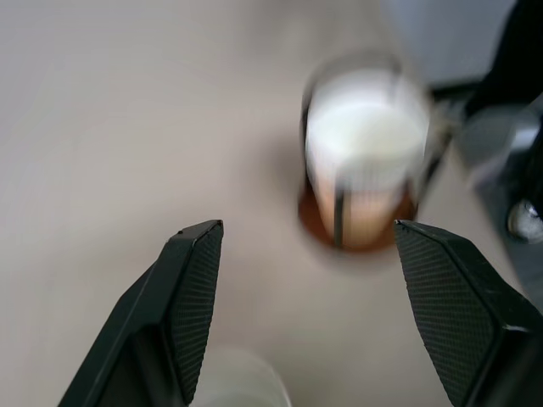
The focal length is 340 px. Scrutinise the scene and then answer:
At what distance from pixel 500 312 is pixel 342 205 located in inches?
6.79

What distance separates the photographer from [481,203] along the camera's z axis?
0.921ft

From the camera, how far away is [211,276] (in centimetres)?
8.8

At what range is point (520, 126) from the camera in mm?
418

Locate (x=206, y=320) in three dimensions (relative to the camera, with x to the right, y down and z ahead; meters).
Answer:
(-0.016, 0.028, 0.082)

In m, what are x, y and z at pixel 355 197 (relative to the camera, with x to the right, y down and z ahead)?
(0.055, -0.005, 0.222)

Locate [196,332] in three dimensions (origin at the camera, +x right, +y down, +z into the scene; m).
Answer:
(-0.017, 0.028, 0.074)

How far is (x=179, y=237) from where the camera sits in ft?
0.27

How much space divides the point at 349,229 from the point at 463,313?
179mm

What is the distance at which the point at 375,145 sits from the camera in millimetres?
210

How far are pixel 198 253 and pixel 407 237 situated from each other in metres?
0.06

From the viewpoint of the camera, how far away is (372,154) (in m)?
0.21

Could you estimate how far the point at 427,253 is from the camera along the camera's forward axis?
3.27 inches

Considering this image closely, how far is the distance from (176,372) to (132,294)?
18mm

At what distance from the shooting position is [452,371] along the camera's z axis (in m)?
0.07

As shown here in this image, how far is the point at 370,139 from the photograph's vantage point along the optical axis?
212 mm
